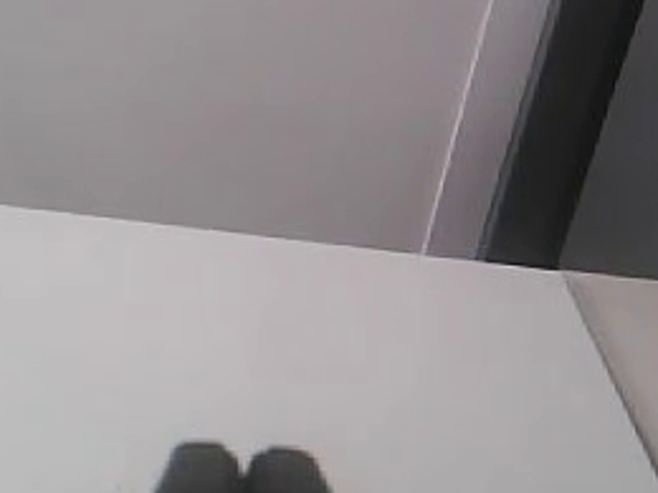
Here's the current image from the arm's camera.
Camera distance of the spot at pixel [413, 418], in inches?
24.4 in.
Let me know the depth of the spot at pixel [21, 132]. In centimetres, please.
Approximately 106.4 cm.
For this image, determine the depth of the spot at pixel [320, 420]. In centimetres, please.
60.4 cm from the camera.
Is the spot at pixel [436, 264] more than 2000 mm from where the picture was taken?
No
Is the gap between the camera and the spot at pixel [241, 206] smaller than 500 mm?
No
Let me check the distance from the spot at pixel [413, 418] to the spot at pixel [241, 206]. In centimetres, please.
Roughly 52.5 cm in a straight line.
